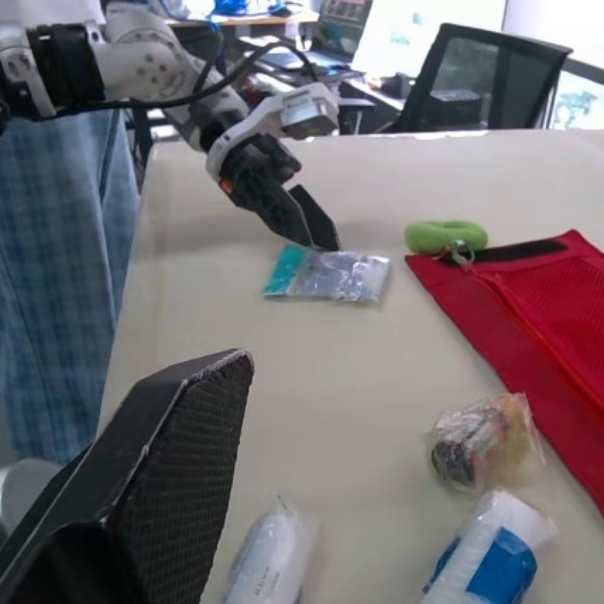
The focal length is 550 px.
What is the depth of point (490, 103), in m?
1.335
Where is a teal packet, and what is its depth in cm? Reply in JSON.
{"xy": [346, 277], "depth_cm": 45.2}
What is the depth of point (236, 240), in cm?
49.4
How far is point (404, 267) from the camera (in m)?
0.476
